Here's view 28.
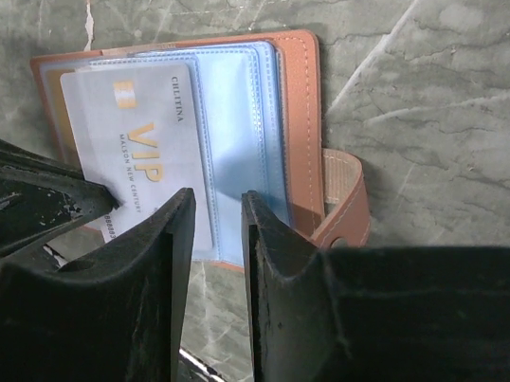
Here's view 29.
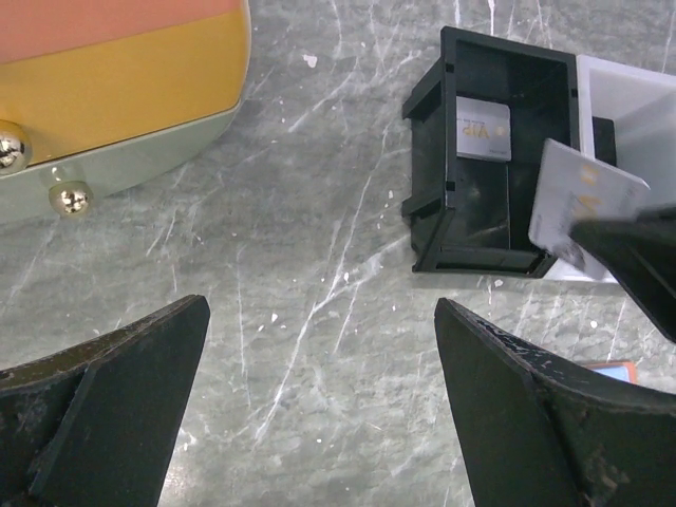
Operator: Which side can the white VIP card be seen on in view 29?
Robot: right
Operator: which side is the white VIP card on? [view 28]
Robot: left
